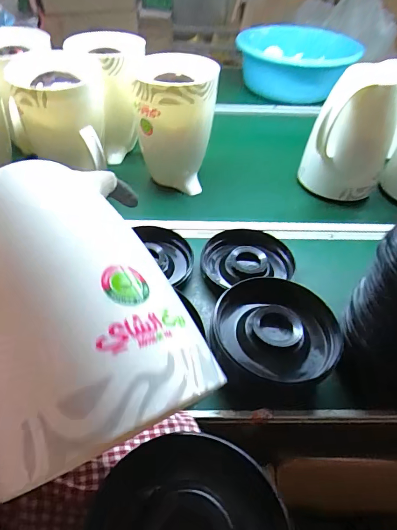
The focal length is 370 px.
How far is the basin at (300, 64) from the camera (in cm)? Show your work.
Endpoints: (237, 49), (365, 50)
Physical size ≈ 40.3 cm
Apparent size = √((365 − 237)² + (50 − 49)²) = 128 px
Depth = focal length × physical size / apparent size = 370 × 40.3 / 128 = 116.5 cm
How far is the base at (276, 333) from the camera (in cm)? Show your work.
Endpoints: (208, 334), (341, 334)
Physical size ≈ 17.2 cm
Apparent size = 341 − 208 = 133 px
Depth = focal length × physical size / apparent size = 370 × 17.2 / 133 = 47.8 cm
